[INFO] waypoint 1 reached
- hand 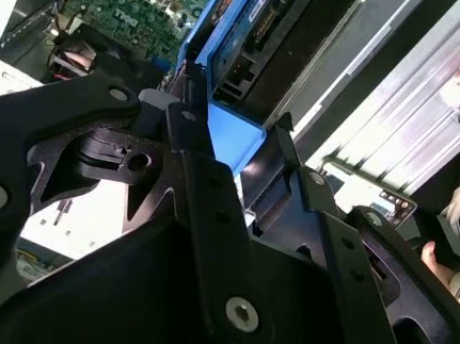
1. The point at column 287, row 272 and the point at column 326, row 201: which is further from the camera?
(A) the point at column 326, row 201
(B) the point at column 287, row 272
(A)
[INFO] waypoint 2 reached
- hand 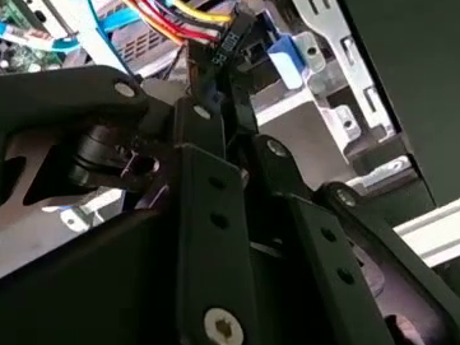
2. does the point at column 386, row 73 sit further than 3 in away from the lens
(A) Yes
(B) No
(A)
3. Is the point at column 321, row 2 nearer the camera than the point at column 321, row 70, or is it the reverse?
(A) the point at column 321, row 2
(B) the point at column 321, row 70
(A)
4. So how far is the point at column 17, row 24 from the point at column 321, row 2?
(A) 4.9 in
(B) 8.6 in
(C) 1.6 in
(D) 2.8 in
(B)
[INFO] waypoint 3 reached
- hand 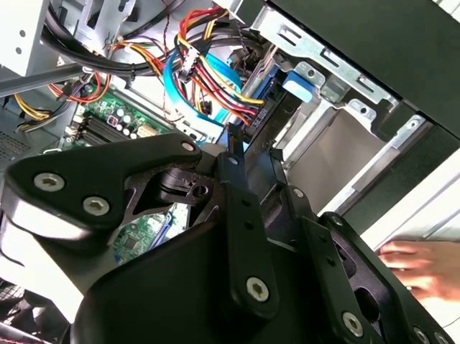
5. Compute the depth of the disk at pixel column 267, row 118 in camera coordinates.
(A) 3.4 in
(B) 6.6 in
(B)
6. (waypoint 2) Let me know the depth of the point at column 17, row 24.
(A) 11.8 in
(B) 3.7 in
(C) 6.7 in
(A)
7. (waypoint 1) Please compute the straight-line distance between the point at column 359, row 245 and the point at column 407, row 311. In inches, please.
0.8 in.
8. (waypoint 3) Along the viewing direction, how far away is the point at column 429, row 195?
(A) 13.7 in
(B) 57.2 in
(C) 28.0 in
(A)
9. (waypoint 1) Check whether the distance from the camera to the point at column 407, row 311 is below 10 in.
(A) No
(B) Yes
(B)
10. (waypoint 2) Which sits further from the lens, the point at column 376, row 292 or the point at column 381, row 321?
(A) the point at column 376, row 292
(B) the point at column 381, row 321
(A)
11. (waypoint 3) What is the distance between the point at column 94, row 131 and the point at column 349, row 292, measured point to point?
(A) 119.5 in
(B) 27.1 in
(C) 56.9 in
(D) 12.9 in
(D)
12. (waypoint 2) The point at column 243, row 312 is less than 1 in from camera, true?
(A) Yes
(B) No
(B)
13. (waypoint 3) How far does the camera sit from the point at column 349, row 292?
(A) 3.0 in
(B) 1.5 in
(A)
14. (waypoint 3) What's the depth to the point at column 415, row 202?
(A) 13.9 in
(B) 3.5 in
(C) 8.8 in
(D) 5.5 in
(A)
